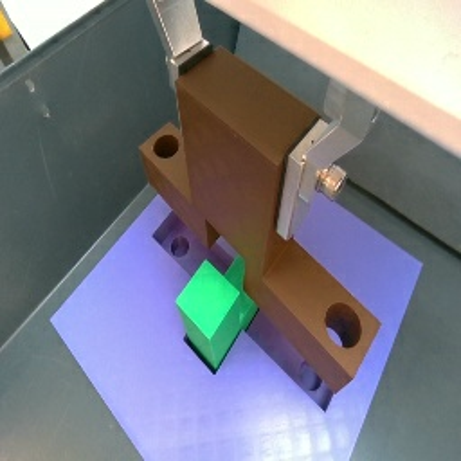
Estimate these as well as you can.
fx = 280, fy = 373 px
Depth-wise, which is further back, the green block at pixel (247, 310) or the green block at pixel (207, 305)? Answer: The green block at pixel (247, 310)
